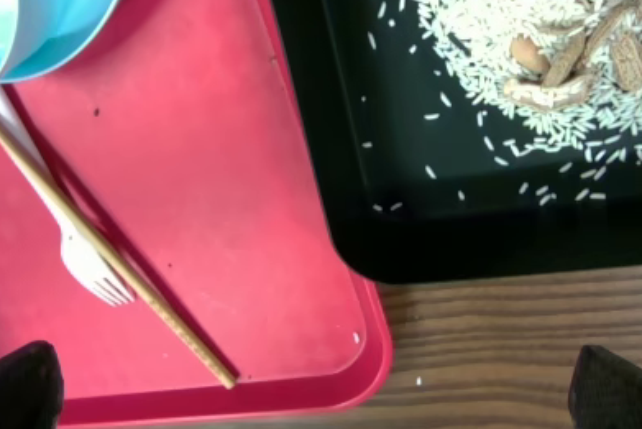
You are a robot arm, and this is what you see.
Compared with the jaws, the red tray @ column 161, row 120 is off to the left.
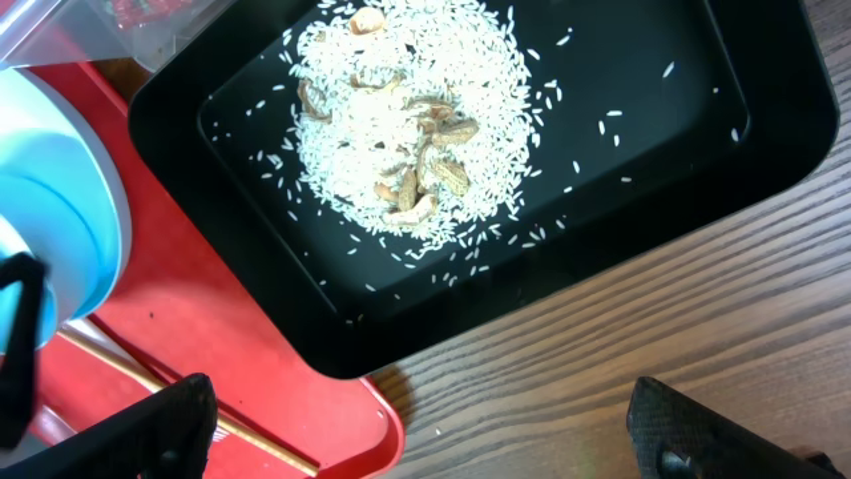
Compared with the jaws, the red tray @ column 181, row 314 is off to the left.
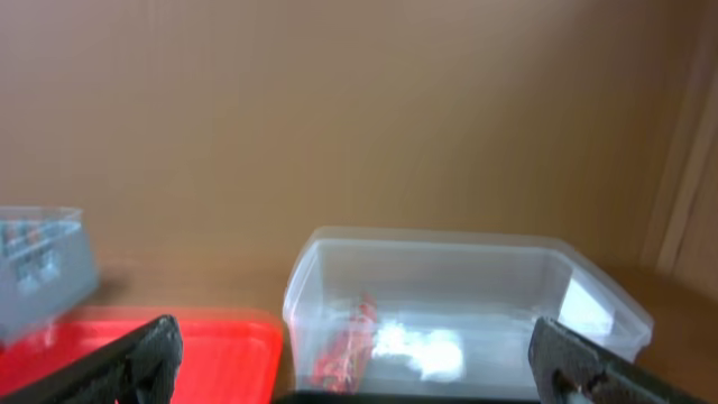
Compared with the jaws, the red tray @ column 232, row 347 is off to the left.
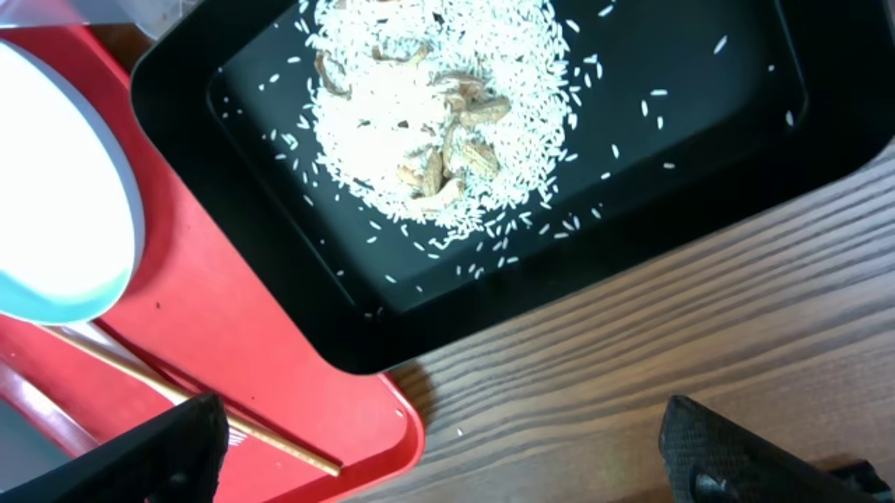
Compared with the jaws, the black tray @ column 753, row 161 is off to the right.
